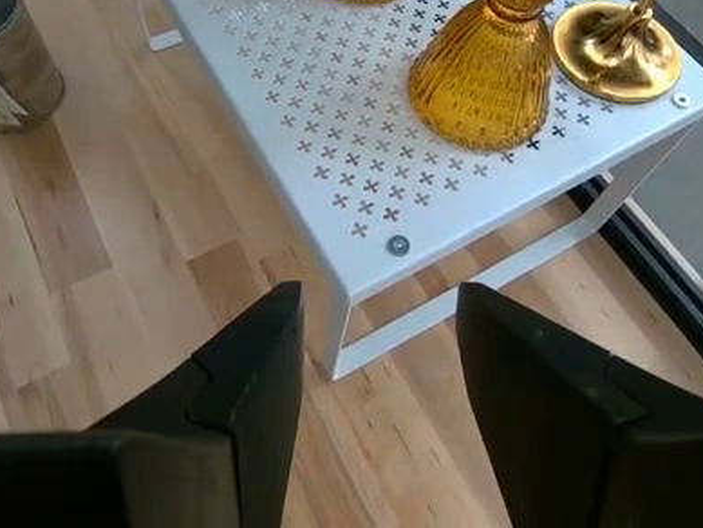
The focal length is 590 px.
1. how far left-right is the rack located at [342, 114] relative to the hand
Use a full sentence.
Lining my fingers up with the rack located at [342, 114] takes a sideways move of 0.008 meters left.
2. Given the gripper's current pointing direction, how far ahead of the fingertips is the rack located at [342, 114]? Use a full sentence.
The along-axis distance from the fingertips to the rack located at [342, 114] works out to 0.181 meters.
